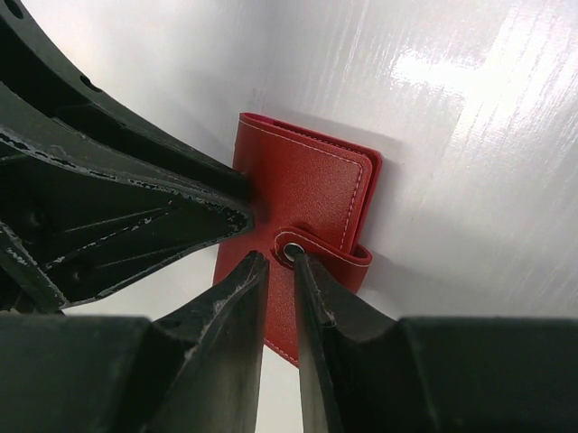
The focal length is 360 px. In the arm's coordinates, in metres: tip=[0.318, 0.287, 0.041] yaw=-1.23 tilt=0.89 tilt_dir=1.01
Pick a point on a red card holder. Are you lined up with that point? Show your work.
Red card holder: pixel (313, 179)
Where the gripper would land, going straight down: (292, 255)
Error right in the picture ≈ 0.009 m
Error up in the picture ≈ 0.034 m
Picture right, in the arm's axes = (cos(yaw), sin(yaw)) = (cos(-1.23), sin(-1.23)) = (0.334, -0.942)
Picture up, in the arm's axes = (-sin(yaw), cos(yaw)) = (0.942, 0.334)
Move = error right × picture right + error up × picture up = 0.009 × (0.334, -0.942) + 0.034 × (0.942, 0.334) = (0.035, 0.003) m
Target = tip + move = (0.318, 0.287) + (0.035, 0.003) = (0.353, 0.290) m
Length of the move = √(0.035² + 0.003²) = 0.035 m
Lined up (within 0.02 m)? 0.035 ≥ 0.02, so no
